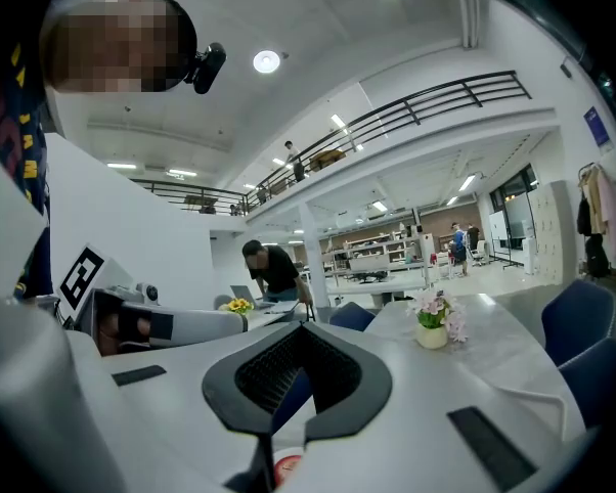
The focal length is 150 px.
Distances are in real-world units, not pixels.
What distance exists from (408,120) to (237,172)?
194.75 inches

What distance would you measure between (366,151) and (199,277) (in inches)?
136.94

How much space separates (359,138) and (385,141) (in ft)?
2.428

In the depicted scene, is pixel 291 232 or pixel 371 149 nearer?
pixel 371 149

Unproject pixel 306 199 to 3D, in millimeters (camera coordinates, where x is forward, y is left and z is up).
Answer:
(3259, 29, 1002)

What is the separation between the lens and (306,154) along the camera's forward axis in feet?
11.649

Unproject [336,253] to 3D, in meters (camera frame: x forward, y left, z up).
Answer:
(2.994, -0.549, -0.130)

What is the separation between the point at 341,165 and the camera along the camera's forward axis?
2.612 meters

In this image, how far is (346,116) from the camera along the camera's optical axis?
3346 millimetres

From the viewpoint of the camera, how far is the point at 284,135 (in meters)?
3.914

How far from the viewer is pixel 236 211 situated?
16.004 feet

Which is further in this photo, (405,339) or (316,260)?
(316,260)

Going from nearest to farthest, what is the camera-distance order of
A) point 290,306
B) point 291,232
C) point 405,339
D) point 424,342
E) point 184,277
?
point 424,342 → point 405,339 → point 290,306 → point 184,277 → point 291,232

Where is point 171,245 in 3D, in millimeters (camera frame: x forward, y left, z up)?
(1869, 2051, 17)

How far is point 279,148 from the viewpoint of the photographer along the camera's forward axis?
172.29 inches

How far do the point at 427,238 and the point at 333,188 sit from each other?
14.129 feet

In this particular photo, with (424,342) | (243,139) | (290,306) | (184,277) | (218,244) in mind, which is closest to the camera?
(424,342)

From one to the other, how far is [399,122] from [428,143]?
30.27 inches

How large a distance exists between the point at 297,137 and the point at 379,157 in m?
2.868

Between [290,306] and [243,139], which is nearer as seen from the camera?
[290,306]

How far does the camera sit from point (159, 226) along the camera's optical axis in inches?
67.55

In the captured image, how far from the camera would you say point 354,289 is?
123.43 inches

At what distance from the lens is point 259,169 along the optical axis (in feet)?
16.878
